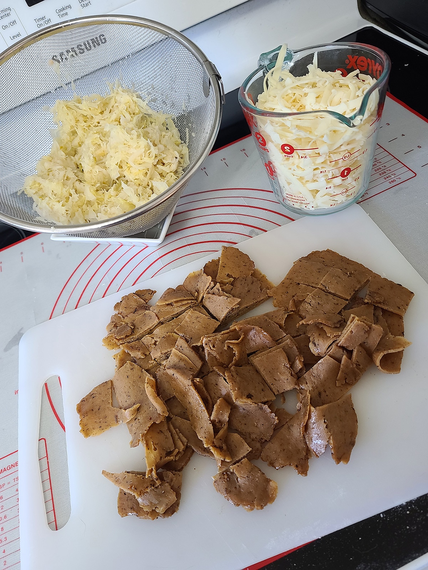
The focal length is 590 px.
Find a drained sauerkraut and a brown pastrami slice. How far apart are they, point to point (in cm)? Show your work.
Drained sauerkraut: at (105, 158), depth ≈ 52.3 cm
Brown pastrami slice: at (332, 429), depth ≈ 38.8 cm
Offset across the image ≈ 26.9 cm
Depth offset = 52.3 - 38.8 = 13.5 cm
Distance = √(offset across the image² + depth offset²) = √(26.9² + 13.5²) = 30.1 cm
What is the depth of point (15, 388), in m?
0.47
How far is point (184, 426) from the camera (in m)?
0.42
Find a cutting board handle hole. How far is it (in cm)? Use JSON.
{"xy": [54, 455], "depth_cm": 43.9}
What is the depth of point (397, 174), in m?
0.52
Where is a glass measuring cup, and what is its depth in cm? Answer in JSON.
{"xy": [318, 136], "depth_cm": 42.5}
